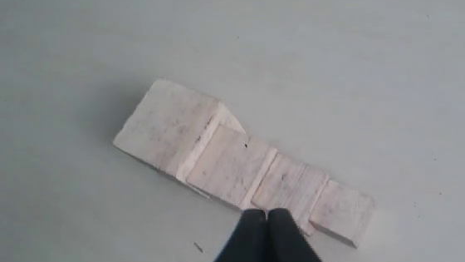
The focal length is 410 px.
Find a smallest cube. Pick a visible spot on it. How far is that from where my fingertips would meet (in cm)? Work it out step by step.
Where the fingertips would meet: pixel (262, 234), depth: about 12.0 cm
Smallest cube: pixel (343, 211), depth: about 33.4 cm
Ahead = object depth - fingertip depth = 33.4 - 12.0 = 21.4 cm
Right of the fingertips: about 6.5 cm
Down from the fingertips: about 3.8 cm
Total distance = sqrt(ahead^2 + right^2 + down^2) = sqrt(21.4^2 + 6.5^2 + 3.8^2) = 22.7 cm
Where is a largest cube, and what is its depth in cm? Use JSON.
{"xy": [167, 126], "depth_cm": 36.9}
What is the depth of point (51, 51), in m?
0.591
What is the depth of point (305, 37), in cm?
46.9
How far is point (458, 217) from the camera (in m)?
0.344
